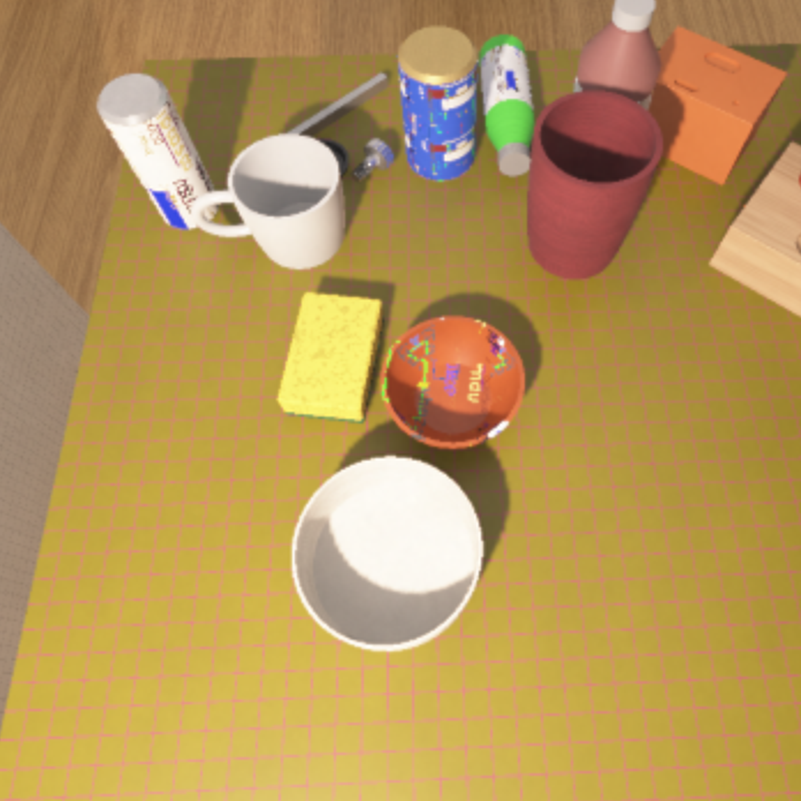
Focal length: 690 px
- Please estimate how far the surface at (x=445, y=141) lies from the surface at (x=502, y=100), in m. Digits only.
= 0.081
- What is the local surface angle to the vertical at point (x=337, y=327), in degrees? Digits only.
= 90
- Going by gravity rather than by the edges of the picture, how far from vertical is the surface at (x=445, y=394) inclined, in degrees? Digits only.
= 90
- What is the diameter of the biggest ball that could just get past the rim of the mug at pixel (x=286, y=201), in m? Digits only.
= 0.083
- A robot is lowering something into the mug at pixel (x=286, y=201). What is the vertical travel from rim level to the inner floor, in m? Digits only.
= 0.075
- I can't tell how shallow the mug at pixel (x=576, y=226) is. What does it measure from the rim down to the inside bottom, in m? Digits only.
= 0.122
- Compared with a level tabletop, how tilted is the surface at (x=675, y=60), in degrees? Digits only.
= 0
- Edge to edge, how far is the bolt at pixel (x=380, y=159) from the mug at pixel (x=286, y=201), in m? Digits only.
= 0.030
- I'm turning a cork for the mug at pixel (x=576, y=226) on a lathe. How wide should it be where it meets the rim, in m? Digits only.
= 0.087
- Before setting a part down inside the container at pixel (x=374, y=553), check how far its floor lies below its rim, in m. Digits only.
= 0.047
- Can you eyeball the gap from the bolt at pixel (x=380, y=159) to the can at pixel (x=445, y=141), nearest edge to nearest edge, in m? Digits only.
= 0.013
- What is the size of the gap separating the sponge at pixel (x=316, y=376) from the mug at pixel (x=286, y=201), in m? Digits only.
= 0.039
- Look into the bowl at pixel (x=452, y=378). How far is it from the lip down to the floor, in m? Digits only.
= 0.037
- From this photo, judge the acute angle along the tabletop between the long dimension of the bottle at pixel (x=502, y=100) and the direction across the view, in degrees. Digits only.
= 89
